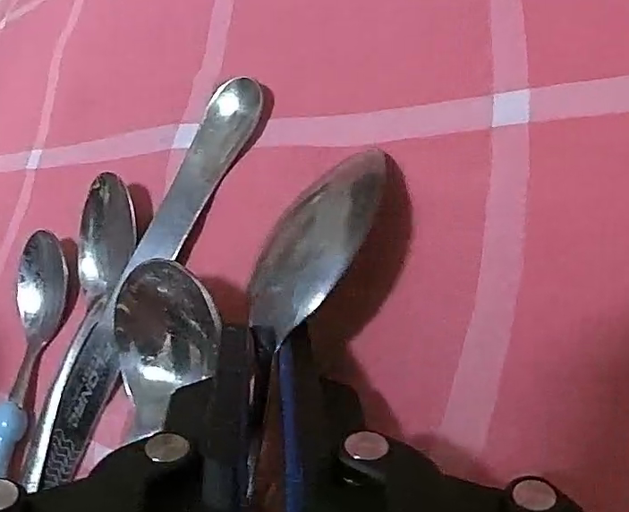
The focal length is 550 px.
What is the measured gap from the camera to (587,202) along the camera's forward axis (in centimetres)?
10.1

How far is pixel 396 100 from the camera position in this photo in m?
0.135

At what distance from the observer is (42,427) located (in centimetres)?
15.7

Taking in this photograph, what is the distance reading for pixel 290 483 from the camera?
76mm

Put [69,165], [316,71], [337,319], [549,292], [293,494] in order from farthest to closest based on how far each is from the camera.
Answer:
[69,165] > [316,71] > [337,319] > [549,292] > [293,494]

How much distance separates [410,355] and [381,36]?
3.41 inches

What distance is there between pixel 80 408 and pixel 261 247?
0.075 metres

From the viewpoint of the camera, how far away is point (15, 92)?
0.249 metres

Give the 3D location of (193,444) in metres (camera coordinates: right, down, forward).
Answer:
(-0.018, 0.030, 0.081)

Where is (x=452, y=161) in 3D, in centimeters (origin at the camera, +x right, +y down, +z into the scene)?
(3.2, -2.1, 12.1)

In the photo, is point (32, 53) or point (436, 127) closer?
point (436, 127)

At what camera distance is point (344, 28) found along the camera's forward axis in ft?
0.491

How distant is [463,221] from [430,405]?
39 mm

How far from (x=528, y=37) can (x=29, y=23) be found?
0.272 m

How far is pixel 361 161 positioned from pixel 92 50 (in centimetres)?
15.9

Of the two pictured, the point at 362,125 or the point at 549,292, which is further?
the point at 362,125

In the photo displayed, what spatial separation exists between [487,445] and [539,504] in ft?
0.077

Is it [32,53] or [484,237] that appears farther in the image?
[32,53]

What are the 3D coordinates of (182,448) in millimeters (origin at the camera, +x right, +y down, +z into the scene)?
(-19, 29, 78)

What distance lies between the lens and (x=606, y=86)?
10.6 centimetres

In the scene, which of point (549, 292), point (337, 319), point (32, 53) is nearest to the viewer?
point (549, 292)

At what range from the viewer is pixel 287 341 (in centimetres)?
11.1

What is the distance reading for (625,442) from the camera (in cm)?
8.2
